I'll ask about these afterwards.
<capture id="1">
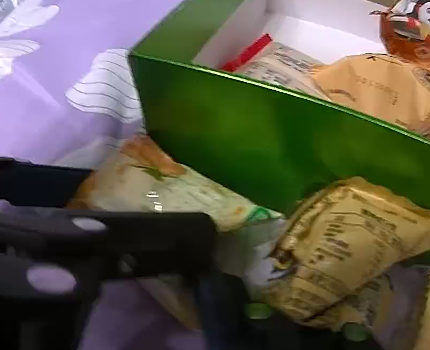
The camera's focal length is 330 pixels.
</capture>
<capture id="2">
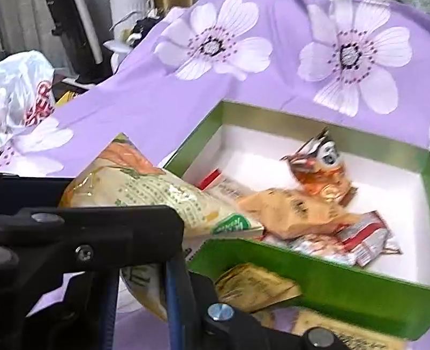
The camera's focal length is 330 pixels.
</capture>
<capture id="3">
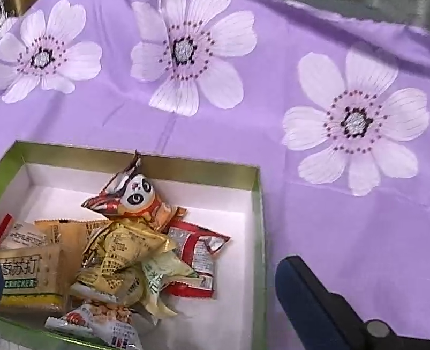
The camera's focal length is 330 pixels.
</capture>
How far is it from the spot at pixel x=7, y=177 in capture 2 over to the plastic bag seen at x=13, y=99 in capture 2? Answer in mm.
Roughly 741 millimeters
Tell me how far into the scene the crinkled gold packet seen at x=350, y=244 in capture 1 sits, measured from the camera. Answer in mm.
Roughly 89 millimeters
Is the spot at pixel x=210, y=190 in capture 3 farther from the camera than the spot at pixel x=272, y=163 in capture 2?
No
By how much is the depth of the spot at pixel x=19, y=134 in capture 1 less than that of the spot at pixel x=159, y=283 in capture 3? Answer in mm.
69 millimeters
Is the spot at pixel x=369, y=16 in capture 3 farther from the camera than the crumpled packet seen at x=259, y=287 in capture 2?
Yes
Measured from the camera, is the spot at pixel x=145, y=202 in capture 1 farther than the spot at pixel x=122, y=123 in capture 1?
No
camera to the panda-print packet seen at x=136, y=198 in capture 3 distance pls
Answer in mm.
Roughly 296 millimeters
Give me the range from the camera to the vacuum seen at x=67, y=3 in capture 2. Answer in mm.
Roughly 1122 millimeters
